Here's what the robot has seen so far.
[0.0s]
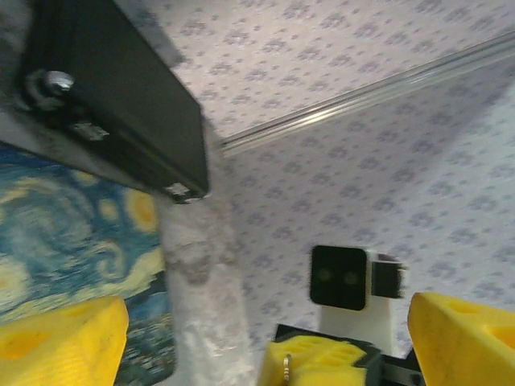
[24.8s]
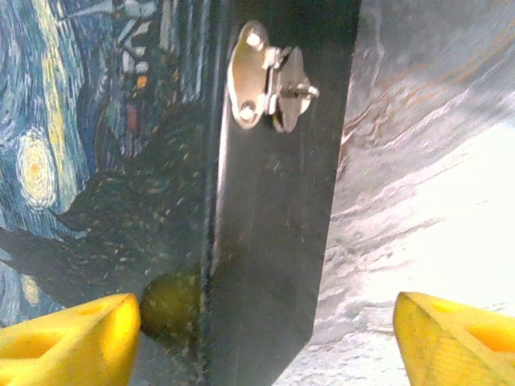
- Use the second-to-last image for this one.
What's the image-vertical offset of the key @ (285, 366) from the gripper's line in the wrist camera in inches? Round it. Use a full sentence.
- The tool-frame vertical offset from the gripper line to the key @ (285, 366) comes out to 2 inches down.
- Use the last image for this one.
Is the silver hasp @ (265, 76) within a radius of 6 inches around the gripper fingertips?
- Yes.
